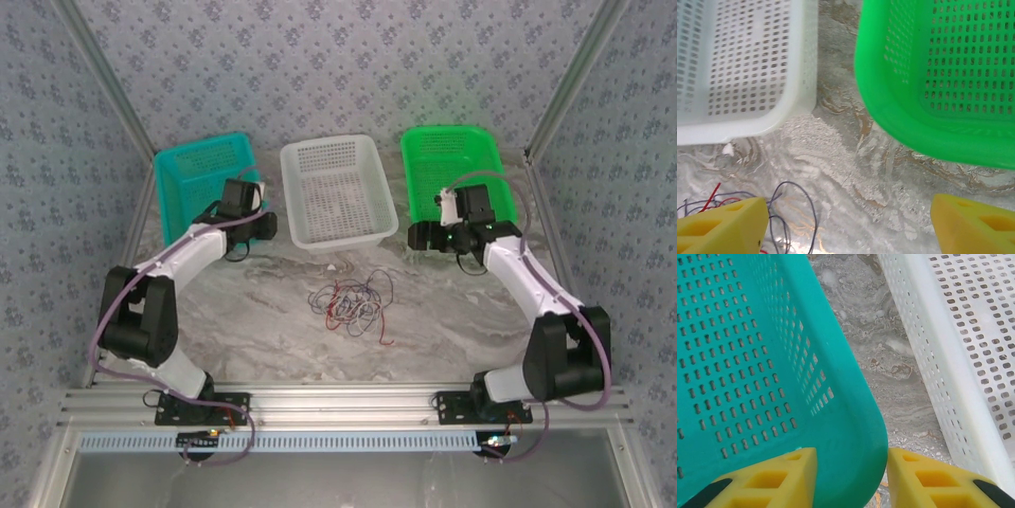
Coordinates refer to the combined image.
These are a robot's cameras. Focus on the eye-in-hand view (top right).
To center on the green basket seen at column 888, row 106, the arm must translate right.
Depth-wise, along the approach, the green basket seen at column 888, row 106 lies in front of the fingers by 5.4 cm.
